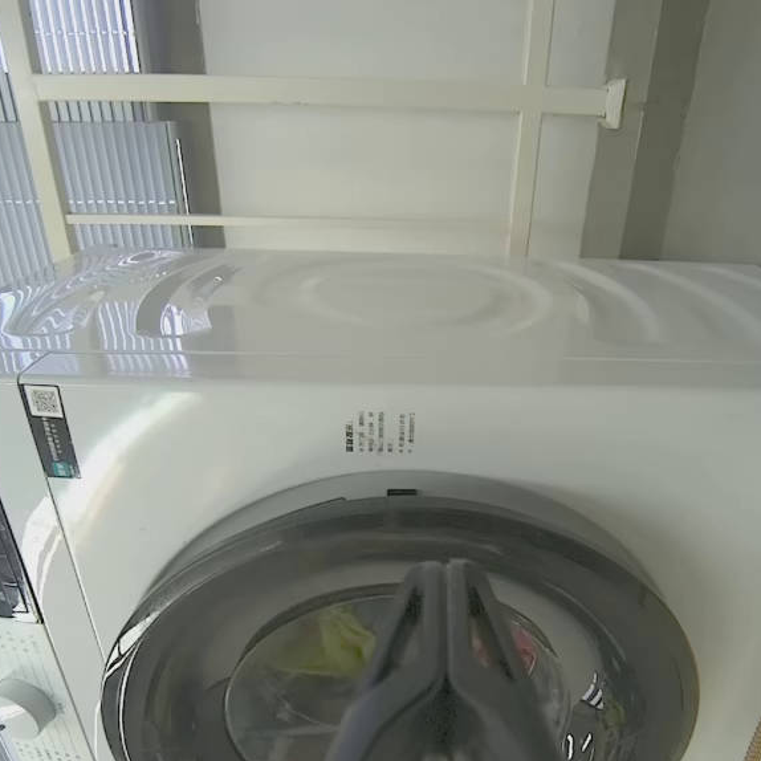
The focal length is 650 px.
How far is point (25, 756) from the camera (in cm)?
56.9
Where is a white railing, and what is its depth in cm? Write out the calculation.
Pixel: (528, 97)
Endpoints: (21, 129), (540, 129)
Span in the image = 540 - 21 = 519 px
Real span ~ 73.3 cm
Distance = focal length * real span / span in the image = 650 * 73.3 / 519 = 91.8 cm
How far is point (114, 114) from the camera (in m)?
0.975
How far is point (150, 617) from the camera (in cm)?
41.9
